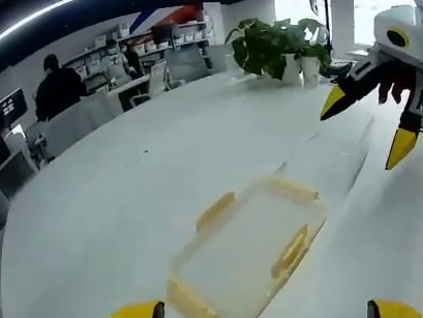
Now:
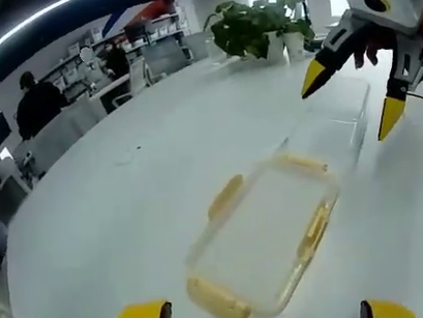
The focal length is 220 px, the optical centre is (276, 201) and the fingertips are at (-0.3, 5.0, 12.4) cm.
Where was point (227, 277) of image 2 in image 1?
[205, 286]
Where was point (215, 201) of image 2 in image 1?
[205, 214]
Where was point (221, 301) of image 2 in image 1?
[195, 307]
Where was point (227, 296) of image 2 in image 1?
[200, 303]
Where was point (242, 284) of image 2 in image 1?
[218, 294]
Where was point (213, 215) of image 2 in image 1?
[201, 227]
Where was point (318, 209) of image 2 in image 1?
[298, 235]
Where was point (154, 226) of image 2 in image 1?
[148, 228]
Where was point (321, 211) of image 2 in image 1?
[301, 238]
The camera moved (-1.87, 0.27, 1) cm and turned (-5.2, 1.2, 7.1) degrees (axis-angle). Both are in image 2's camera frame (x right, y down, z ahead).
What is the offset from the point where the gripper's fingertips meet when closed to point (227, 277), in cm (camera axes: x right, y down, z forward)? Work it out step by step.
Same point in image 1: (205, 286)
Lens distortion: too large to triangulate
Depth by eye: about 19.3 cm
Right of the camera: about -4.6 cm
Down from the camera: about 7.1 cm
From the fingertips = (right, down, depth) - fingertips = (-4.6, 7.1, 19.3) - (-0.3, 5.0, 12.4) = (-4.3, 2.1, 6.9) cm
Would the fingertips close on that exact spot? no
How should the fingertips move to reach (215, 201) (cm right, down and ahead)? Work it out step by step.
Same point in image 1: (205, 214)
Lens distortion: too large to triangulate
Depth by eye: about 21.5 cm
Right of the camera = (x - centre x) * depth / focal length = (215 - 276) * 21.5 / 220 = -6.0 cm
Down from the camera = (y - centre y) * depth / focal length = (201 - 201) * 21.5 / 220 = 0.0 cm
From the fingertips = (right, down, depth) - fingertips = (-6.0, 0.0, 21.5) - (-0.3, 5.0, 12.4) = (-5.7, -5.0, 9.1) cm
Would the fingertips close on that exact spot? no
